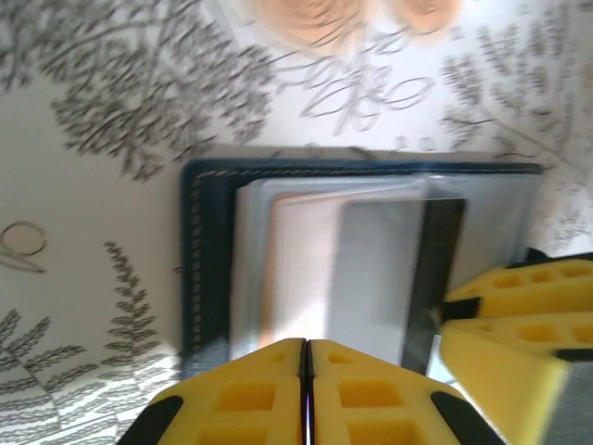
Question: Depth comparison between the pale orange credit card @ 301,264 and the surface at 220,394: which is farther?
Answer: pale orange credit card @ 301,264

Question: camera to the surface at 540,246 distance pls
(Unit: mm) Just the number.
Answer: 197

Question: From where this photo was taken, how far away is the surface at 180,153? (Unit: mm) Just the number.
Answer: 85

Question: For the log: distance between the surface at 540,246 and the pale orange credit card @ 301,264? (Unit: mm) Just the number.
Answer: 161

